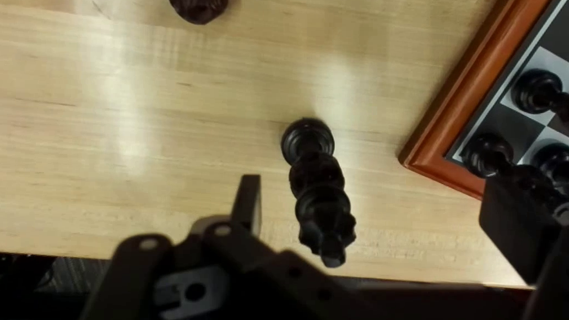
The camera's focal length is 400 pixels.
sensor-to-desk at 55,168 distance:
28.7 cm
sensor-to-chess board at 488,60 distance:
24.2 cm
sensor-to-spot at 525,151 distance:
26.8 cm
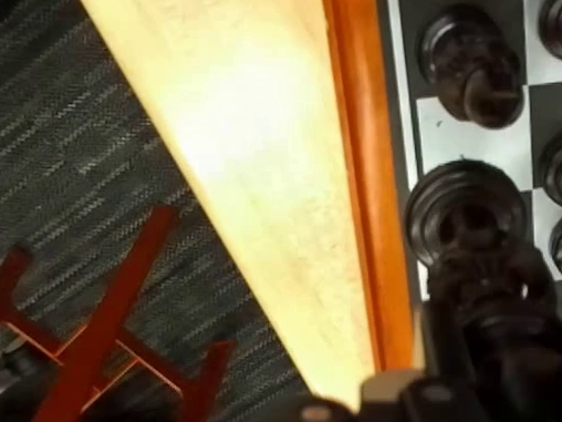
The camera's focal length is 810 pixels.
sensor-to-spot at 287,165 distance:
32.4 cm
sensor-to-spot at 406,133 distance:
29.7 cm
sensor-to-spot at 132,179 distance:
138.8 cm
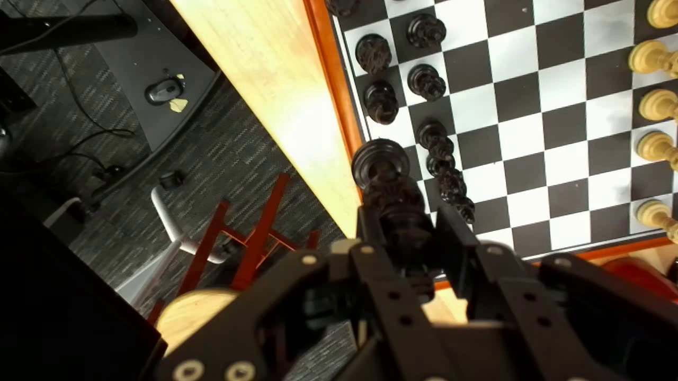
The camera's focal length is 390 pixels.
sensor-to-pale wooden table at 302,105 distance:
38.9 cm
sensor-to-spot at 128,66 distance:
118.9 cm
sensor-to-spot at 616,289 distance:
10.6 cm
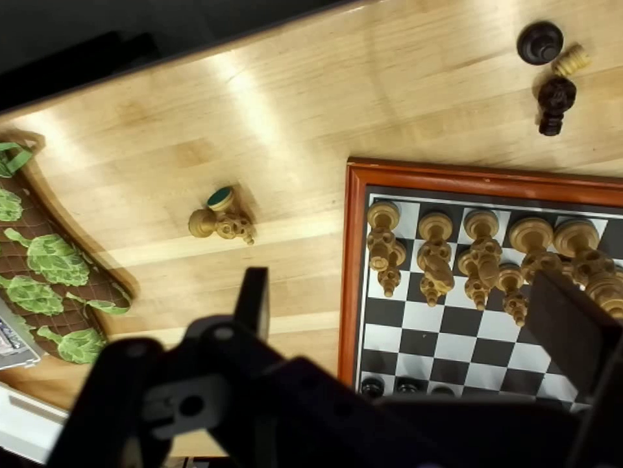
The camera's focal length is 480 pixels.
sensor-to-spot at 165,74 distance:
43.0 cm
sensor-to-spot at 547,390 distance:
53.3 cm
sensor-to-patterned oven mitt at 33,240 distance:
55.9 cm
